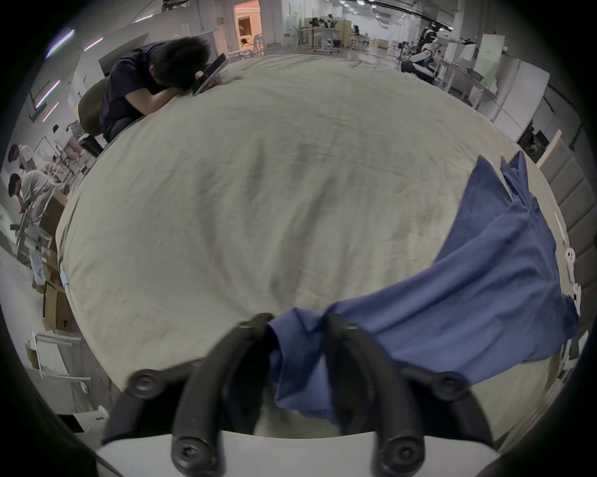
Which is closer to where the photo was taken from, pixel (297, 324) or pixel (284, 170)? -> Pixel (297, 324) is closer.
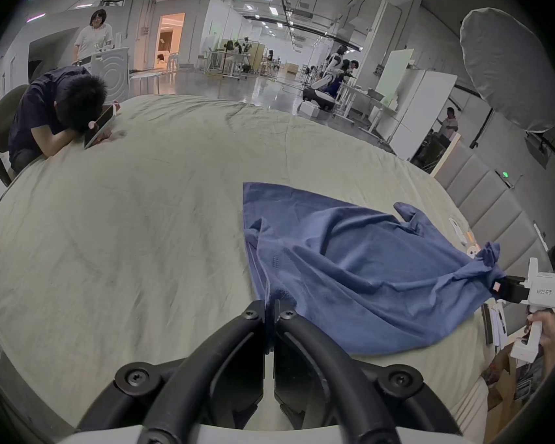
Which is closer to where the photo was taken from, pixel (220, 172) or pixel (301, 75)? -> Pixel (220, 172) is closer.
